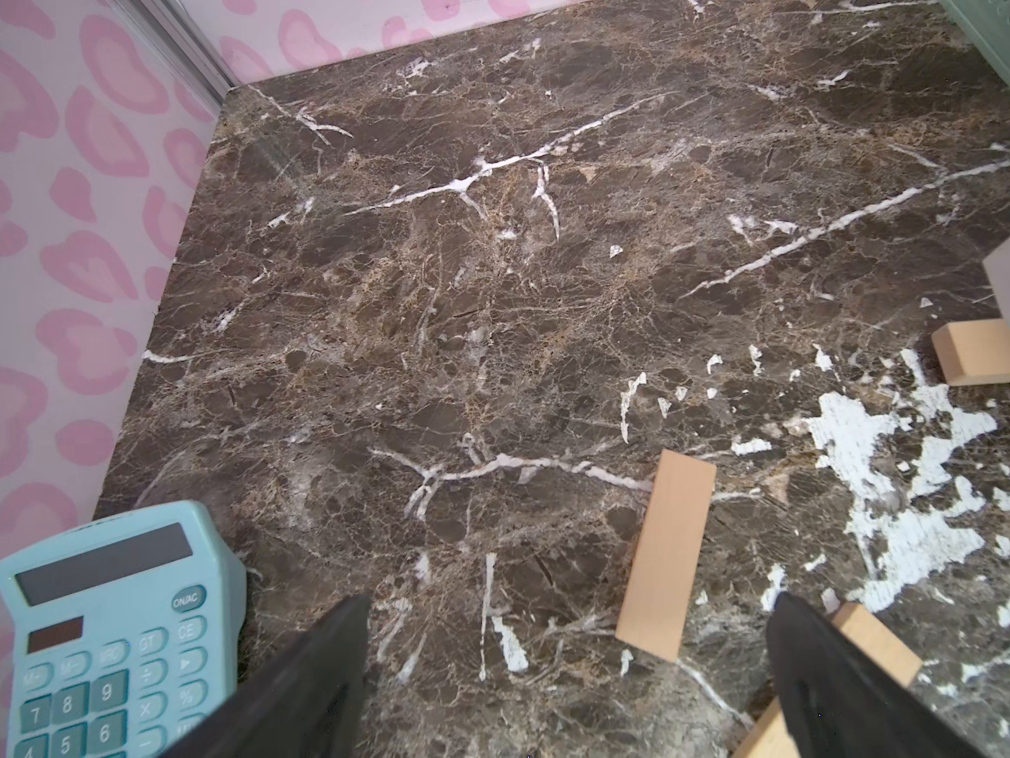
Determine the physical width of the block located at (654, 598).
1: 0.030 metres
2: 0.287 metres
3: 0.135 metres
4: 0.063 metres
1
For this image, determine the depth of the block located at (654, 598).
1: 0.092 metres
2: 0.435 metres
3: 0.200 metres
3
